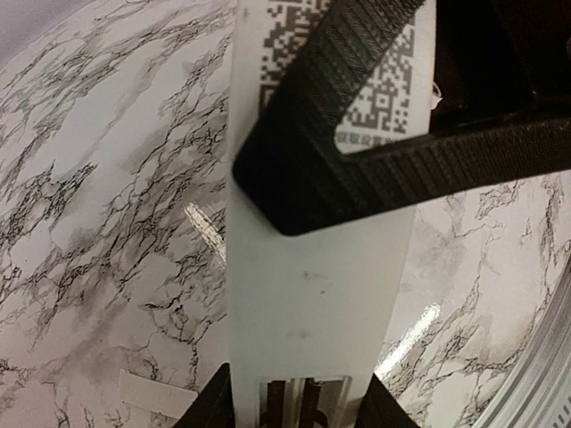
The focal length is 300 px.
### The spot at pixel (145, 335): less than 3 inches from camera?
no

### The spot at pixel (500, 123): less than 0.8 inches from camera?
no

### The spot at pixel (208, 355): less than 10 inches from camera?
yes

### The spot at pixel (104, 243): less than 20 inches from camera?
yes

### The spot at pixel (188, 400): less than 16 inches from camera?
yes

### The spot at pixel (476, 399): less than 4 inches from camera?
no

